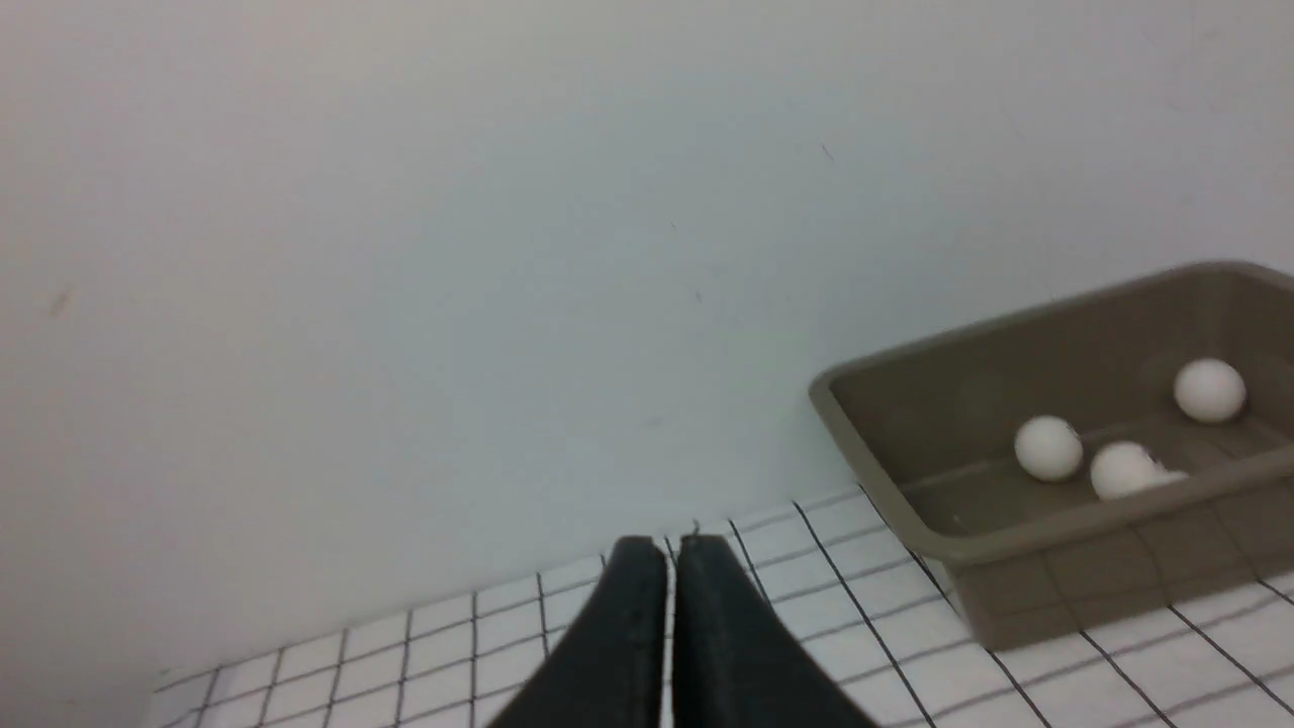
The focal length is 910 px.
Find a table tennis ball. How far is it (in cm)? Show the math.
Location: (1048, 446)
Edges: (1028, 422), (1068, 475)
Span in the image = sqrt((1068 - 1028)**2 + (475 - 422)**2) = 66 px
Physical span ~ 4.0 cm
Distance from the camera = focal length * physical span / span in the image = 910 * 4.0 / 66 = 55.2 cm
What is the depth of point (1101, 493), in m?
0.522
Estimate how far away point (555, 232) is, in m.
0.526
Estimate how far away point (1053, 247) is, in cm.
57.9
